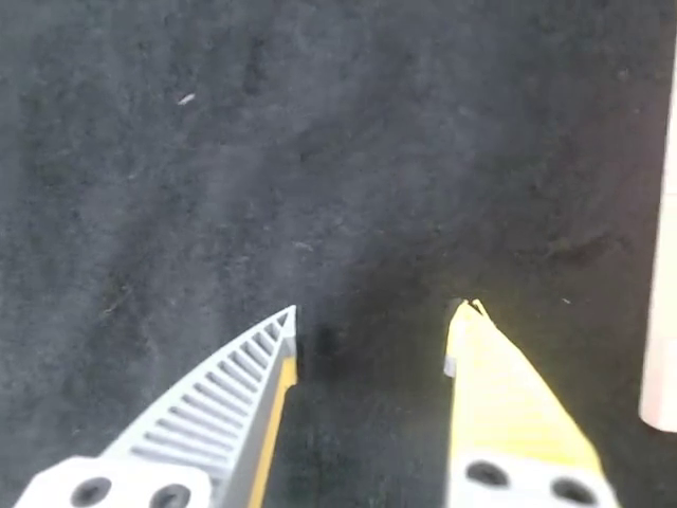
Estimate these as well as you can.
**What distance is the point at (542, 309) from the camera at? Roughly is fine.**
The camera depth at the point at (542, 309) is 13 cm.

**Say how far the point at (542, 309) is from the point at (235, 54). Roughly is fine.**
A string stretched from the point at (542, 309) to the point at (235, 54) would measure 11 cm.

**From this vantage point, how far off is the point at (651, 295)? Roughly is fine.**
The estimated depth of the point at (651, 295) from the camera is 13 cm.

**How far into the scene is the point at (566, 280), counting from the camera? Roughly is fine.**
Seen from the camera, the point at (566, 280) lies at a depth of 13 cm.

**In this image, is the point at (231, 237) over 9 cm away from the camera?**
yes

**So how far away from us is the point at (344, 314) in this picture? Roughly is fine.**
From the lens, the point at (344, 314) is about 13 cm away.

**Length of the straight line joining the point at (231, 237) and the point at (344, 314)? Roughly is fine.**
The real-world distance between the point at (231, 237) and the point at (344, 314) is approximately 4 cm.

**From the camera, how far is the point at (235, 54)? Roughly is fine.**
Looking through the camera, the point at (235, 54) is about 13 cm away.

